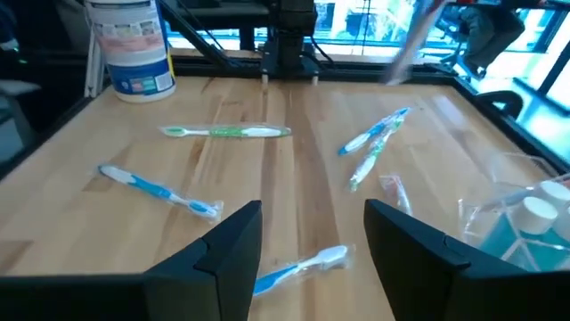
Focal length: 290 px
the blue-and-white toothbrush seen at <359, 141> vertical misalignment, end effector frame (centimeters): down 7.2
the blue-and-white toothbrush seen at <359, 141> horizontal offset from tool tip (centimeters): right 9.3
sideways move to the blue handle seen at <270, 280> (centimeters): left 2.8
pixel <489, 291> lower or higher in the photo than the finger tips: lower
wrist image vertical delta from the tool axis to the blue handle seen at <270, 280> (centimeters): down 12.6
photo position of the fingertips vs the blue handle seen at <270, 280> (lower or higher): higher
